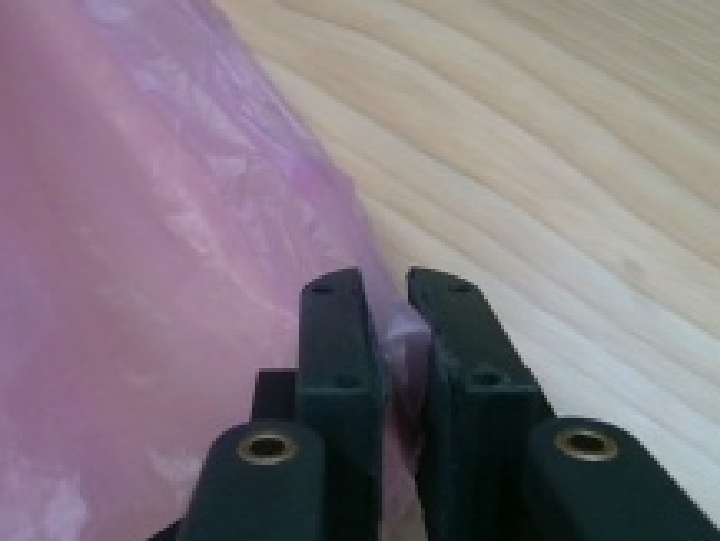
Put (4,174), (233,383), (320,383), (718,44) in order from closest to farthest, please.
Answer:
(320,383)
(233,383)
(4,174)
(718,44)

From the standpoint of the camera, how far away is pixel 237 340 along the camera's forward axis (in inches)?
3.87

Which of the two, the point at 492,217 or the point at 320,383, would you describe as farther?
the point at 492,217

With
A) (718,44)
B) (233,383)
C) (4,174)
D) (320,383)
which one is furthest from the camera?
(718,44)

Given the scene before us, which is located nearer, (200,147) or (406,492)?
(406,492)

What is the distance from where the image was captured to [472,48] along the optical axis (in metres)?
0.16

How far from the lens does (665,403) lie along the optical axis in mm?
117

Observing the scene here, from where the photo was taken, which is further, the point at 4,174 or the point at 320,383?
the point at 4,174

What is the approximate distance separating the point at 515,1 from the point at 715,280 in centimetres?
7.8

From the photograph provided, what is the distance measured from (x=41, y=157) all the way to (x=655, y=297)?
0.353ft

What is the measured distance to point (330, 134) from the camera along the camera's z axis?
14.5 centimetres

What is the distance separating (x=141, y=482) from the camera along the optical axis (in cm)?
8.8

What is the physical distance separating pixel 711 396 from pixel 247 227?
0.08 metres

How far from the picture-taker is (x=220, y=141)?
12.5 cm

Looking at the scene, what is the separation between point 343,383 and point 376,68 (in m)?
0.10

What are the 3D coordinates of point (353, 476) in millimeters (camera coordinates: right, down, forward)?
(-1, 21, 72)

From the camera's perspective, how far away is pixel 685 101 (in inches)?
5.94

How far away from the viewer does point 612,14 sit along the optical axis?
0.16m

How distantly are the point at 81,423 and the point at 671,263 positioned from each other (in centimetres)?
10.2

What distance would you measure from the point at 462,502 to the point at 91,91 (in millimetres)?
98

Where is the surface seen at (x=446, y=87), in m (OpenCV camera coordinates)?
(0.018, -0.038, 0.152)

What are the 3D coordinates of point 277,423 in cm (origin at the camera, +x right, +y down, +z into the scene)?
(-0.8, 1.5, 7.1)

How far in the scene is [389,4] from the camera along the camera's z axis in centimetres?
16.5
